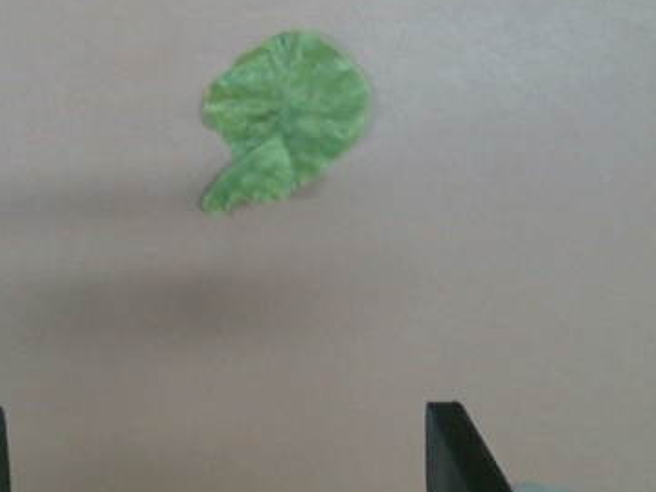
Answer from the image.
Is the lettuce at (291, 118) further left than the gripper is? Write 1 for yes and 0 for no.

0

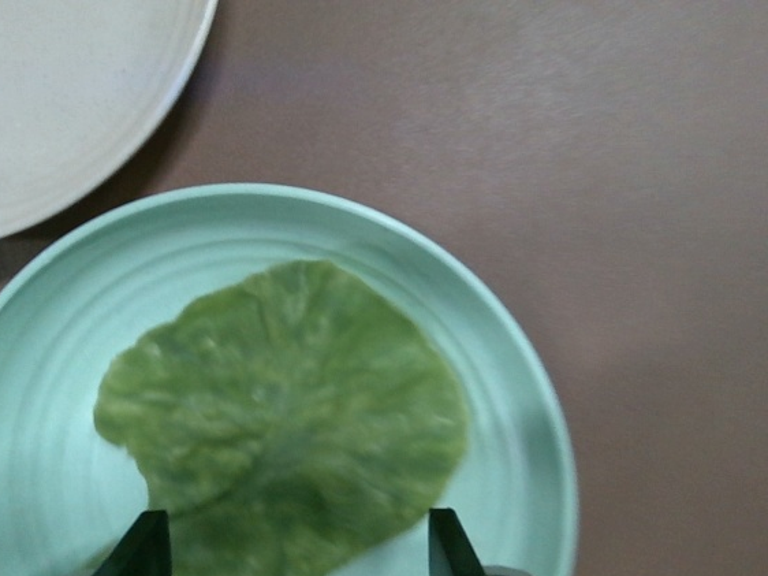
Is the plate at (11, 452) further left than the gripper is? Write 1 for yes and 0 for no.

1

